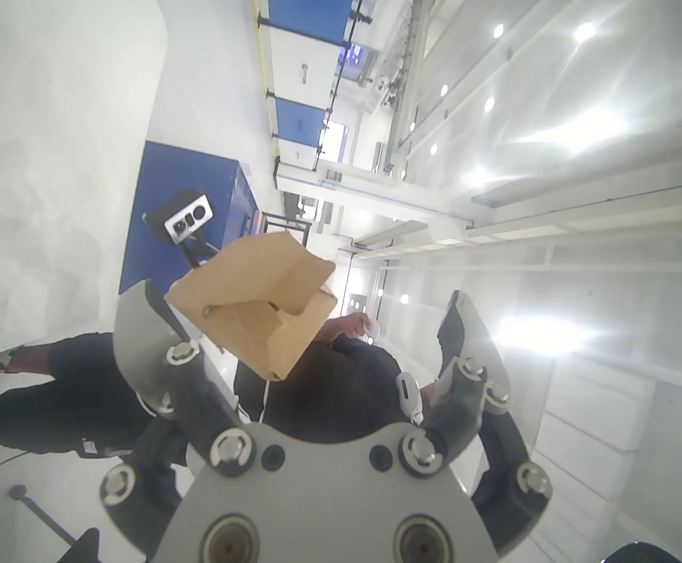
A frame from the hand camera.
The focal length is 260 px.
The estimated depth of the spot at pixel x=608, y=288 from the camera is 366 centimeters.
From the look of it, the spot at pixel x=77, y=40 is 28 centimeters from the camera.
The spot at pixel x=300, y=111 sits 429 centimeters from the camera.
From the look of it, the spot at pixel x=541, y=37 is 325 centimeters from the camera.
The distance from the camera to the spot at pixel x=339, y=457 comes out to 6 centimeters.
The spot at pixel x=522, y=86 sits 375 centimeters from the camera.
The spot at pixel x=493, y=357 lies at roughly 9 centimeters from the camera.
